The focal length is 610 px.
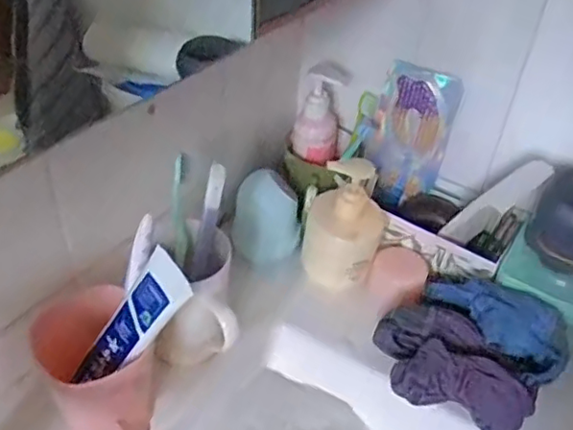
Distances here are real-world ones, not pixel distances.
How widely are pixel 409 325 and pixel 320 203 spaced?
139 mm

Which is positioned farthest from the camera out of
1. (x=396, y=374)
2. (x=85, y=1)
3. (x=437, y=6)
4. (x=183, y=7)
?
(x=85, y=1)

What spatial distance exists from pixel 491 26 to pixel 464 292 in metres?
0.266

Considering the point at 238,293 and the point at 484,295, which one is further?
the point at 238,293

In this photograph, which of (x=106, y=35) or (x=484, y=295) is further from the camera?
(x=106, y=35)

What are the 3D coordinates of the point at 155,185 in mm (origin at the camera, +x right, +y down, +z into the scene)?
(-140, -31, 647)

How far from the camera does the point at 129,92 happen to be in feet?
2.502

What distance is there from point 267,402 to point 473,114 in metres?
0.423

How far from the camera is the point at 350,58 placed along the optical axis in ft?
2.249

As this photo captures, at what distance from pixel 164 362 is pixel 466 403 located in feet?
0.871

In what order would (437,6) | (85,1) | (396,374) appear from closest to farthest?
(396,374)
(437,6)
(85,1)

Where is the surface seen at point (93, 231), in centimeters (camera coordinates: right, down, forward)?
(-21.0, 1.8, 66.0)

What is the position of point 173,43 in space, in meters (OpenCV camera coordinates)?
(-0.147, -0.222, 0.785)

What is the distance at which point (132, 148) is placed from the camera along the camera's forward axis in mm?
626

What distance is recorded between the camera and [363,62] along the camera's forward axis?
0.687 m

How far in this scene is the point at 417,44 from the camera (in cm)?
66.1

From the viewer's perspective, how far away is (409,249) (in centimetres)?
63.0

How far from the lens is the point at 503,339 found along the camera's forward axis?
52.5 centimetres

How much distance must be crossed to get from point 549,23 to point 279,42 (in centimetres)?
27.6

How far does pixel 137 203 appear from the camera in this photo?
0.655 meters

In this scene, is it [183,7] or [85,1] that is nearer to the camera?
[183,7]

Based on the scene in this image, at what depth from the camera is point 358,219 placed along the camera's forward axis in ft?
1.934

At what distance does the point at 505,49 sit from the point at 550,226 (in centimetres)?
20.2
